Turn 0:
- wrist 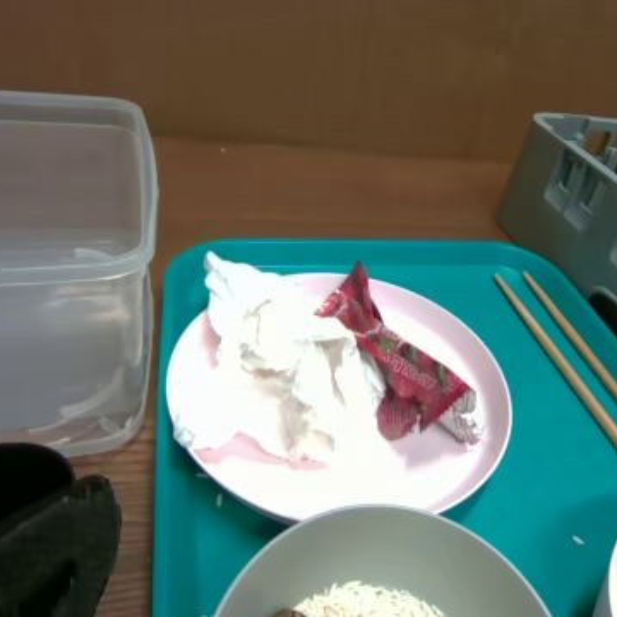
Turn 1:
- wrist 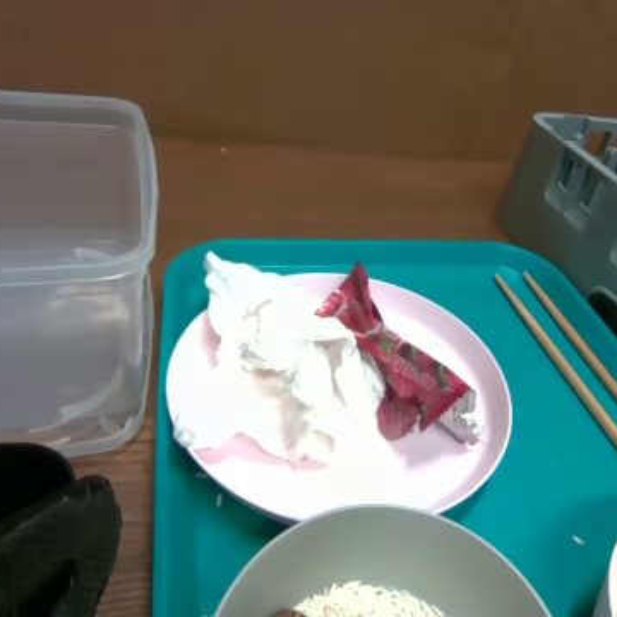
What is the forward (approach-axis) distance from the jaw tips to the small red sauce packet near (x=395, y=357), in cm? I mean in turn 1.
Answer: 18.4
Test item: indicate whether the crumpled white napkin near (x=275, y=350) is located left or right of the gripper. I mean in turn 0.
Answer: left
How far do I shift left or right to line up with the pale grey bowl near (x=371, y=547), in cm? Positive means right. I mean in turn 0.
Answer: -0.6
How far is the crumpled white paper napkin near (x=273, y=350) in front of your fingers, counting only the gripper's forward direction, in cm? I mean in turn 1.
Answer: 18.5
